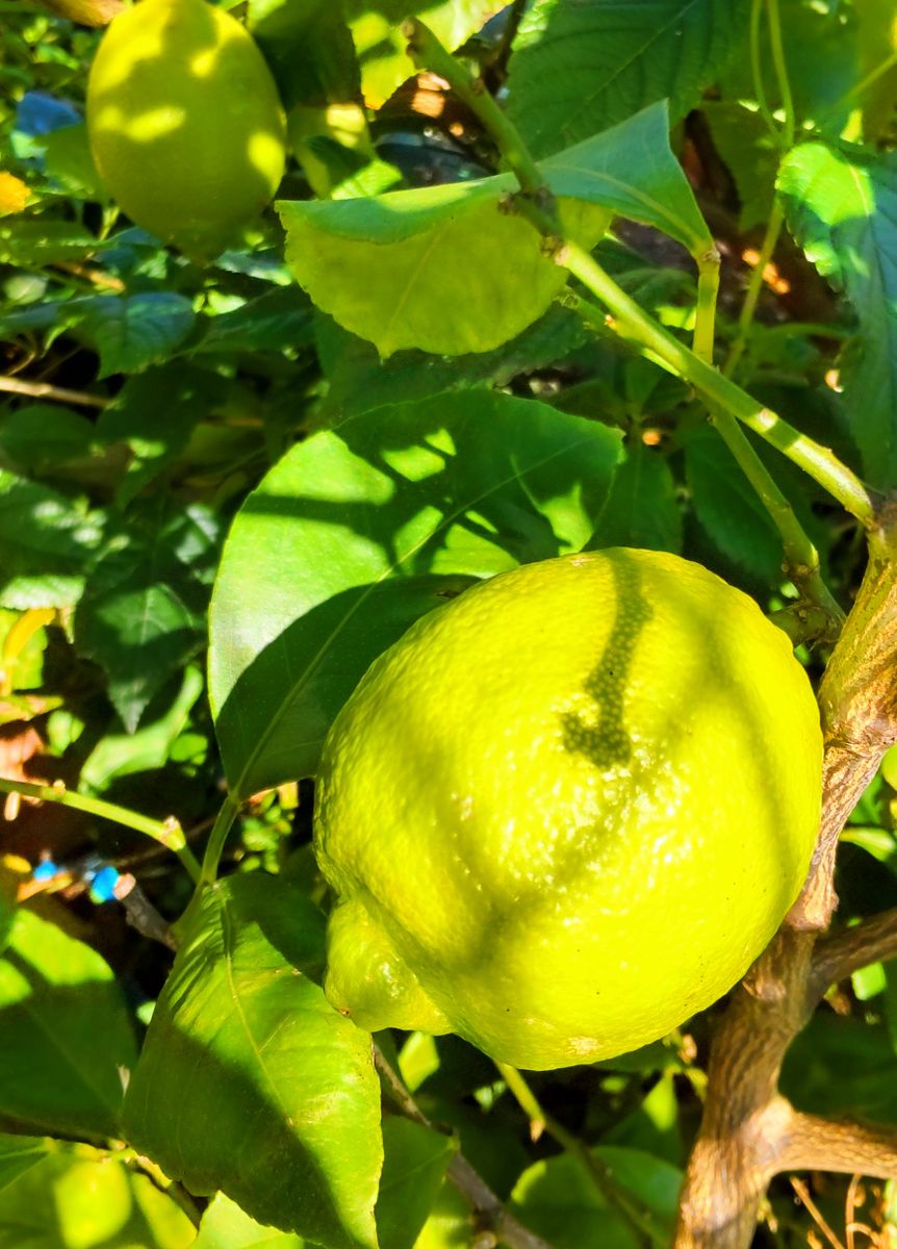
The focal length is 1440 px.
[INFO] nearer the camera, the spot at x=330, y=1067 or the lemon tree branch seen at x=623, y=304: lemon tree branch seen at x=623, y=304
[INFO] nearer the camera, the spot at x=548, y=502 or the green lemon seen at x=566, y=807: green lemon seen at x=566, y=807
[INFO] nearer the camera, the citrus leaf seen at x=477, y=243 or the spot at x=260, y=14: citrus leaf seen at x=477, y=243
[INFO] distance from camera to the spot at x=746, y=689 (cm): 20.8
